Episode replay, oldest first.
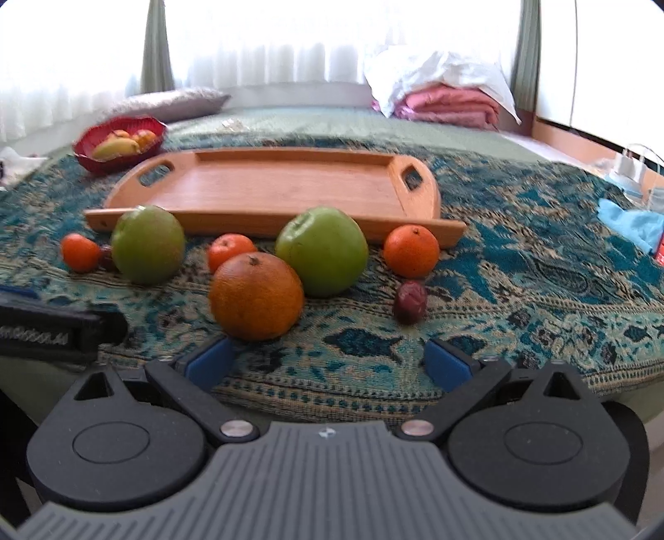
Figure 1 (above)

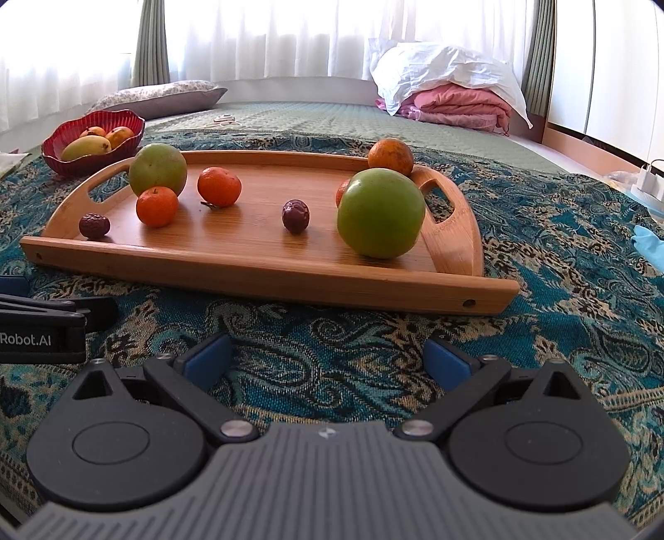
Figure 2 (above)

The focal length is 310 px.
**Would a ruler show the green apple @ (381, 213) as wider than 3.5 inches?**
No

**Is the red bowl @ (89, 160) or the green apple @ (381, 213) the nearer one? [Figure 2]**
The green apple

